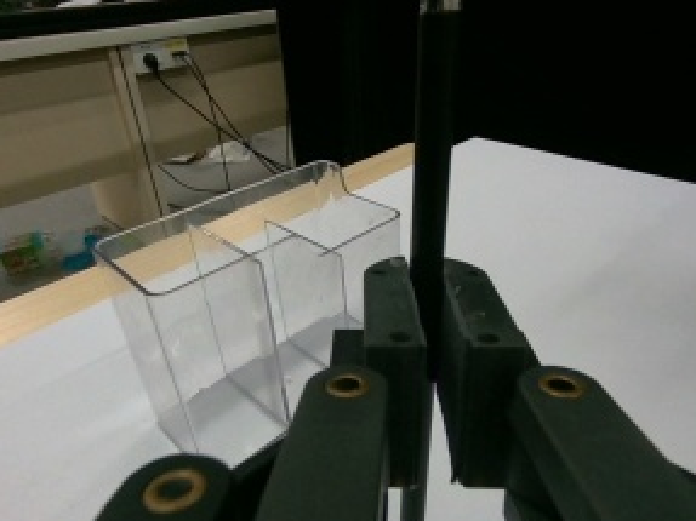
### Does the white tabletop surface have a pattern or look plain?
The white tabletop surface looks plain, with no pattern.

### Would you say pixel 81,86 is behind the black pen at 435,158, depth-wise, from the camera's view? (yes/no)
yes

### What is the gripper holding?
It is holding a thin, black, pen-like stick upright between its jaws.

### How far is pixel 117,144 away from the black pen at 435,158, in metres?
1.66

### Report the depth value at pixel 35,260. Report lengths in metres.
1.81

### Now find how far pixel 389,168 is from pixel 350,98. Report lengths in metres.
0.84

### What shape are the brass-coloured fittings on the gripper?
Round, like rings

